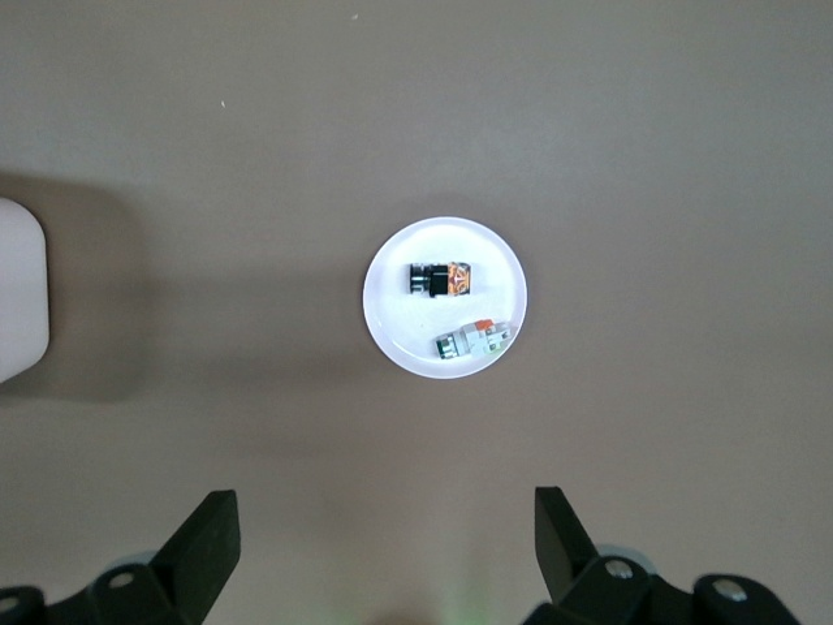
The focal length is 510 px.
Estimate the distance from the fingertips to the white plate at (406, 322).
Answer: approximately 427 millimeters
